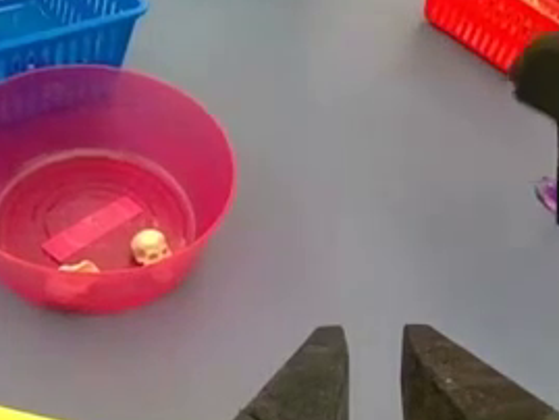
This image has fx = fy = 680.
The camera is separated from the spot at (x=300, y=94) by 40.8 cm.
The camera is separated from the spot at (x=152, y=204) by 32.5 cm.
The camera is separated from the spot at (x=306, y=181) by 36.2 cm.
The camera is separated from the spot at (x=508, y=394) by 7.6 cm.
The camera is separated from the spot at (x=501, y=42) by 45.4 cm.
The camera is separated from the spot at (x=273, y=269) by 31.9 cm.
